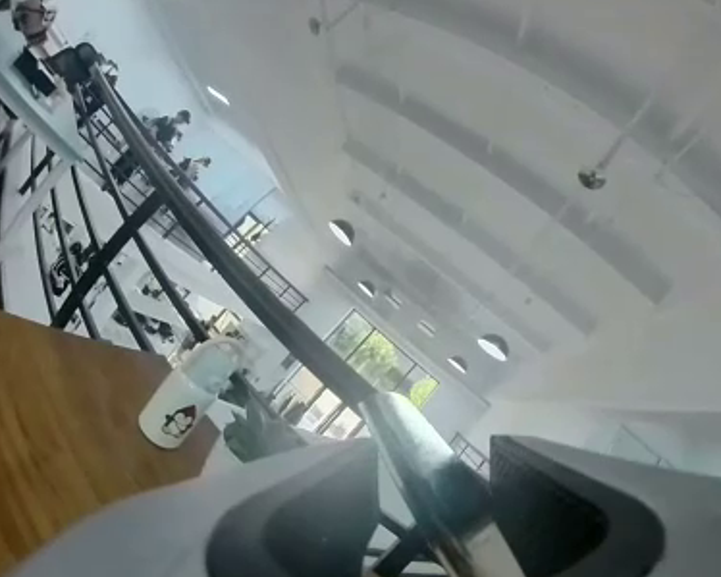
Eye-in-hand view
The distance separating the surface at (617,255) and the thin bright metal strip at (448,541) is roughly 3.6 metres.
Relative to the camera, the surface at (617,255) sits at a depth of 2.4 metres.
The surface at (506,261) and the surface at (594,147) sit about 2.1 metres from each other.
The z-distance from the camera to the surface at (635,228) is 2.0 metres.
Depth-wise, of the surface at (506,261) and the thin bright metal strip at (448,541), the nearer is the thin bright metal strip at (448,541).
